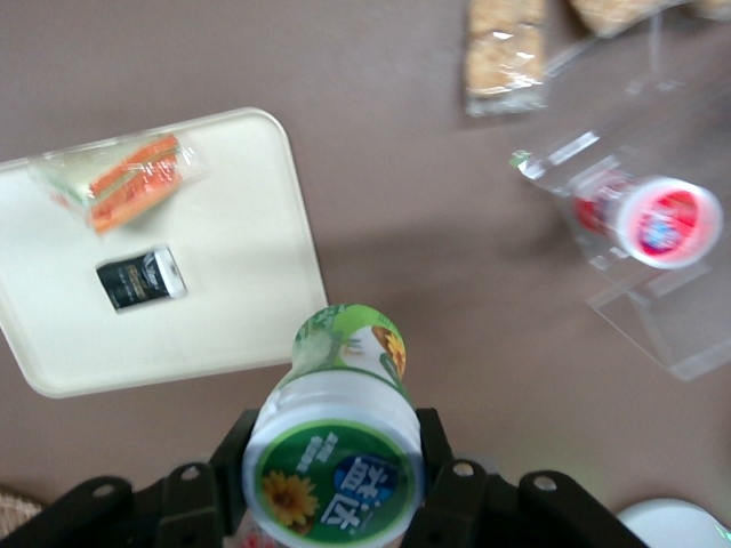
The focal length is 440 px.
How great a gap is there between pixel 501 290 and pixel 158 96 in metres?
0.402

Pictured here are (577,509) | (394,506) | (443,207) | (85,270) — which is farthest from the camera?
(85,270)

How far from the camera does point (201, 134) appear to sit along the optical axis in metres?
0.437

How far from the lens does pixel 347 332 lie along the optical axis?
16.9 centimetres

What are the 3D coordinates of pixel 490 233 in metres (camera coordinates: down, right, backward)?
(-0.042, 0.123, -0.453)

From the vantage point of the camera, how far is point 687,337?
473 mm

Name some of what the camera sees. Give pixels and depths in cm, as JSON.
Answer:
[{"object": "wrapped sandwich", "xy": [122, 180], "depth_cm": 39.4}, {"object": "green gum", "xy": [340, 433], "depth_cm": 11.9}, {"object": "small black packet", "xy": [139, 279], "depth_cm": 47.2}, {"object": "tray", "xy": [229, 285], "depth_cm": 48.2}]

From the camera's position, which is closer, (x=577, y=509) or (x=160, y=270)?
(x=577, y=509)

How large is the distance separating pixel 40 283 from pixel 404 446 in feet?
1.757

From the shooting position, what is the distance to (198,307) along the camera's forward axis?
19.36 inches

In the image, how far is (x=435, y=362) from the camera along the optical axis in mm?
499

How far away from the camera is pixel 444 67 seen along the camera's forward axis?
410 mm

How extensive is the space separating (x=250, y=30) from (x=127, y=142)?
0.168 m

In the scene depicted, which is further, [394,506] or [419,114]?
[419,114]

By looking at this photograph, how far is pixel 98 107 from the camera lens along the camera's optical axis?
1.436ft

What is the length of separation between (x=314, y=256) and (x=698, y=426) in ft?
1.581

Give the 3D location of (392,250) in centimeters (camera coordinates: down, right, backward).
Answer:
(-2.5, 2.3, -46.4)

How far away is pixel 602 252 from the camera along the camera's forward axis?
1.479 ft
